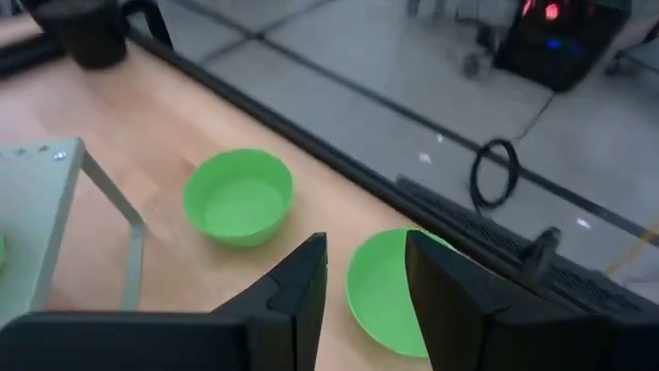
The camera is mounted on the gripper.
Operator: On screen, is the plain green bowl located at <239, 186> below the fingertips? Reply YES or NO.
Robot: NO
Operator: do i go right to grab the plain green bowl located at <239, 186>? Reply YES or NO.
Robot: NO
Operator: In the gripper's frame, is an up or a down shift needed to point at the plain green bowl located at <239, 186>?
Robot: down
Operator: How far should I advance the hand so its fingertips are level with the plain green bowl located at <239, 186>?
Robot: 29.3 centimetres
